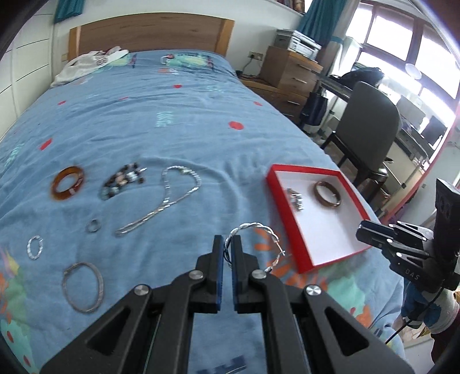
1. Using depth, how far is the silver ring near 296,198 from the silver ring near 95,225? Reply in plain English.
0.348 meters
